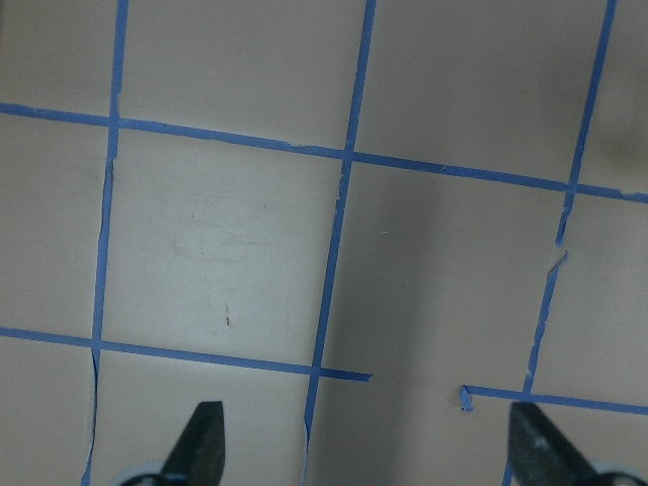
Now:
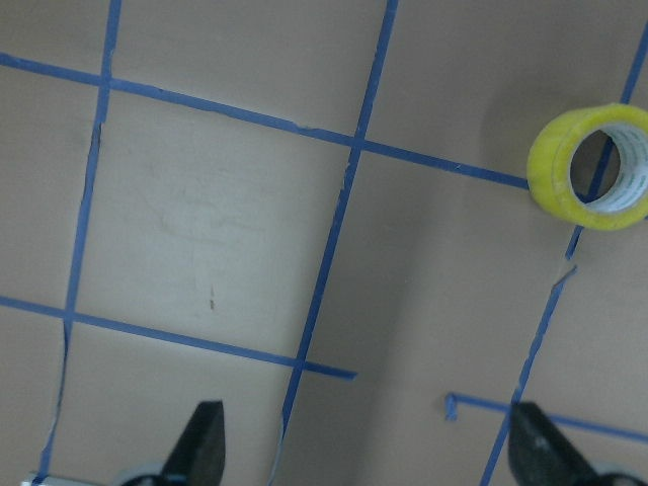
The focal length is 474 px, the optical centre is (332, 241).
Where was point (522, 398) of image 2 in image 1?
[533, 385]
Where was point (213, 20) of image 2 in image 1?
[206, 58]
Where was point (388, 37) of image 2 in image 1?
[366, 57]
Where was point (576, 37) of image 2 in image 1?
[539, 39]
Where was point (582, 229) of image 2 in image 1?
[568, 216]
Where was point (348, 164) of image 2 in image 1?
[341, 175]
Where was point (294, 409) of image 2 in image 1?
[314, 415]
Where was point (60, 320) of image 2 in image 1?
[88, 349]
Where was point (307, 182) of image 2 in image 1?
[305, 196]
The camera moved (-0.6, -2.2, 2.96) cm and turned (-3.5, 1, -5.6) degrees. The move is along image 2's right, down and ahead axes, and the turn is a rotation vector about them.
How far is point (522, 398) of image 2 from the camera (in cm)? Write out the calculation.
Same point in image 1: (533, 385)
Lens distortion: small
Corrected for the turn = (533, 385) rotated by (3.5, -1, 5.6) degrees = (507, 371)
Shift in y = 371 - 398 = -27 px
Pixels from centre = 371 - 241 = 130 px
Depth = (focal length * move down - pixels from centre * move ahead) / shift = (474 * (-2.2) - 130 * 2.96) / (-27) = (-1042.8 - 384.8) / (-27) = -1427.6 / (-27) = 52.9 cm
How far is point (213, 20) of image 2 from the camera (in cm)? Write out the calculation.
Same point in image 1: (206, 58)
Lens distortion: small
Corrected for the turn = (206, 58) rotated by (3.5, -1, 5.6) degrees = (214, 11)
Shift in y = 11 - 20 = -9 px, too small to triangulate
Depth ~ 40.9 cm
